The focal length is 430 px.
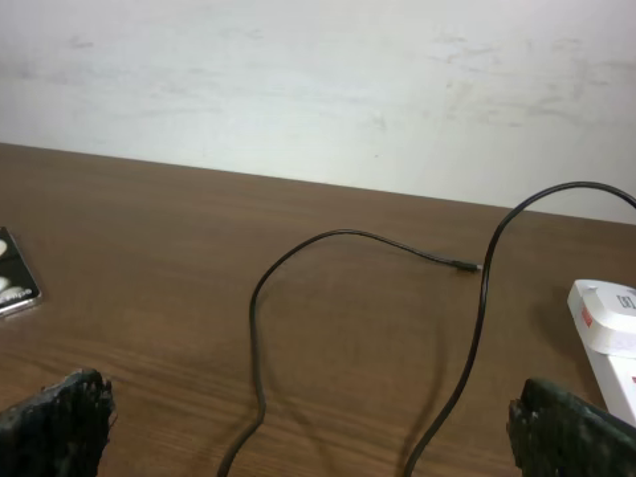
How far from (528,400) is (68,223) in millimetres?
551

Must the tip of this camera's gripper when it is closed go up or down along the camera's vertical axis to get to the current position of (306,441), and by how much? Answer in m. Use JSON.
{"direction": "down", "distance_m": 0.096}

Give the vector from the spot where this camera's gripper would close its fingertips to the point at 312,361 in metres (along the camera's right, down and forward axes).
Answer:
(-0.004, 0.061, 0.241)

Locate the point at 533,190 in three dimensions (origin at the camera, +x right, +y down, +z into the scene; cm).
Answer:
(29.3, -6.6, 58.4)

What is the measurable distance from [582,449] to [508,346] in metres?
0.313

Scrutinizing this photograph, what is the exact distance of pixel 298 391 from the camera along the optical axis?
0.310 metres

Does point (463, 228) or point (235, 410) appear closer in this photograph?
point (235, 410)

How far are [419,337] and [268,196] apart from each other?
31.9 cm

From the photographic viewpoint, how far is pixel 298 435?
279mm

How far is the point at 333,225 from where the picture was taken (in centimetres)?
53.5

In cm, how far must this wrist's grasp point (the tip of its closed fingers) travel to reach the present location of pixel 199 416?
22.5

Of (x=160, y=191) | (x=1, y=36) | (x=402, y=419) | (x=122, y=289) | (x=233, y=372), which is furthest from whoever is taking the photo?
(x=1, y=36)

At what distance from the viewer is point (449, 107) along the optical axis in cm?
55.9

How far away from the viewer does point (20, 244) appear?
469 millimetres

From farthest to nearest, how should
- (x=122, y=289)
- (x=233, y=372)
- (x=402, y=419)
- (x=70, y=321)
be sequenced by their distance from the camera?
(x=122, y=289) > (x=70, y=321) > (x=233, y=372) > (x=402, y=419)

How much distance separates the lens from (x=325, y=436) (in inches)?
10.97

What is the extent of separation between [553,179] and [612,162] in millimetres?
70

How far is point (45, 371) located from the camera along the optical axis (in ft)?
1.034

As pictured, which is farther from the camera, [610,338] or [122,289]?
[122,289]

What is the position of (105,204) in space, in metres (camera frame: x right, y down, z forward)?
(-0.280, -0.045, 0.563)

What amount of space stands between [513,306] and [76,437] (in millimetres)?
399

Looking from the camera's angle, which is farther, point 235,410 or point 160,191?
point 160,191

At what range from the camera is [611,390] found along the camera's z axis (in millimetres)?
302

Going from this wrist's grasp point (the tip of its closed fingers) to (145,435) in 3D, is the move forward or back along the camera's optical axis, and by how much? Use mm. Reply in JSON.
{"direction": "forward", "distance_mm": 179}

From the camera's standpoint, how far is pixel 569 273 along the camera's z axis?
0.462 metres

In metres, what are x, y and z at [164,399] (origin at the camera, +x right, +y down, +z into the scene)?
(-0.107, 0.112, 0.298)

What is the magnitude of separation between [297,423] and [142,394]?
11.2 centimetres
